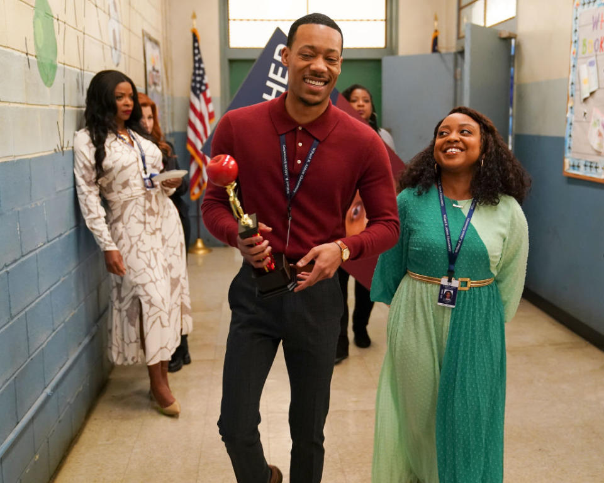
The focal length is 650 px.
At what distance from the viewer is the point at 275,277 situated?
63.1 inches

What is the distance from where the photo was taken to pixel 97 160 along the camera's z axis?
2.85 m

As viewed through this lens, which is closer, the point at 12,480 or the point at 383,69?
the point at 12,480

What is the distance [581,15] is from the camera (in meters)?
3.94

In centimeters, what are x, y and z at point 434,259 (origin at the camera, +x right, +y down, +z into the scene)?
(42, 6, 204)

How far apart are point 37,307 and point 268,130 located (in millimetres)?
1154

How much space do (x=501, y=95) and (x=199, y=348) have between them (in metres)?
3.09

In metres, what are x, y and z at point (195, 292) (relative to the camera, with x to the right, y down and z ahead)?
(-0.86, 0.41, 5.23)

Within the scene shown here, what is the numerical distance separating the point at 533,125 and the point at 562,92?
22.6 inches

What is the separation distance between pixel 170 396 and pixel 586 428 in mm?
1863

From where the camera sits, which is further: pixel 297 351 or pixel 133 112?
pixel 133 112

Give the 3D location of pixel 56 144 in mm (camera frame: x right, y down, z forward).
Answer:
(-984, -387, 2602)

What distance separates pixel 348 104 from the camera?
3.54 meters

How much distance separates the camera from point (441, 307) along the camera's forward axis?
2.04 metres

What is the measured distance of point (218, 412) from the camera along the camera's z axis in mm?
3016

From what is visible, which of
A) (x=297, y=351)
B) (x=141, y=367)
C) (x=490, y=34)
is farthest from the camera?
(x=490, y=34)

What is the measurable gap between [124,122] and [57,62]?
19.8 inches

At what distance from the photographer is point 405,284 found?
7.01 feet

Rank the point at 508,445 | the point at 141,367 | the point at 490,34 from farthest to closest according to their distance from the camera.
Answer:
the point at 490,34 > the point at 141,367 > the point at 508,445

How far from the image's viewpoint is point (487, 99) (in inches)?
199

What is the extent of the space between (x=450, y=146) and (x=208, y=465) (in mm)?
1525

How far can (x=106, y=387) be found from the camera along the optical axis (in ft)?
11.0
